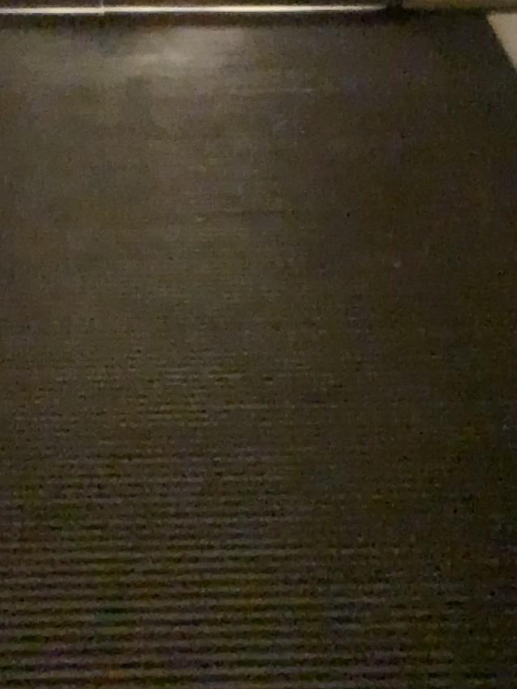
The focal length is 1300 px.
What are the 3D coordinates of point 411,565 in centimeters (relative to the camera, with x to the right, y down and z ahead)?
(26, 38, 223)

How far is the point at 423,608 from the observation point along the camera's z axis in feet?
7.00

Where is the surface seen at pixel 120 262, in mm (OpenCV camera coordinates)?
(-350, -208, 3288)

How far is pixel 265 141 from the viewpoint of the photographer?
3993 millimetres

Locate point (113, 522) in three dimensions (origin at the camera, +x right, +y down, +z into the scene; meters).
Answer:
(-0.26, 0.32, 2.35)

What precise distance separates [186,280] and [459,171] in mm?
1006

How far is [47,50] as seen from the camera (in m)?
4.87

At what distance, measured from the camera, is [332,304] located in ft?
10.1

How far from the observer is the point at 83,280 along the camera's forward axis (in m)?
3.20

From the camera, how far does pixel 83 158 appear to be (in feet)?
12.8

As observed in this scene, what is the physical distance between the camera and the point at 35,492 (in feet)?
7.97

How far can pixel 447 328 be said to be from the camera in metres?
2.96

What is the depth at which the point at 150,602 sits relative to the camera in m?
2.16
